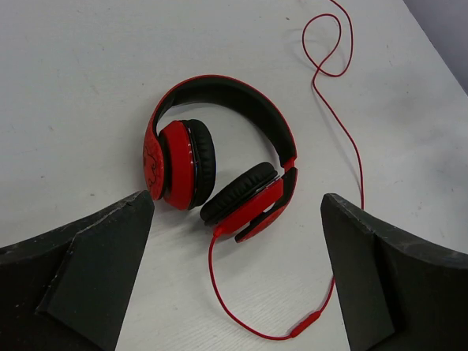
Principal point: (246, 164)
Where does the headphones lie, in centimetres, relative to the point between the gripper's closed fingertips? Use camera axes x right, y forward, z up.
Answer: (-5.3, 11.6, 2.4)
